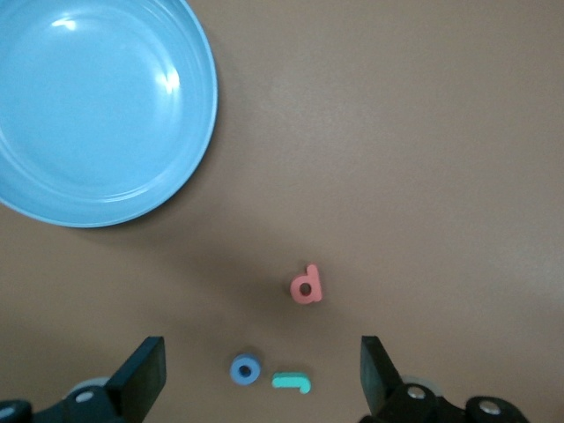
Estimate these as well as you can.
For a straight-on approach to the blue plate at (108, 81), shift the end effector 4.9 inches to the left and 6.1 inches up.
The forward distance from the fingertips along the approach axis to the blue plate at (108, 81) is 4.3 inches.
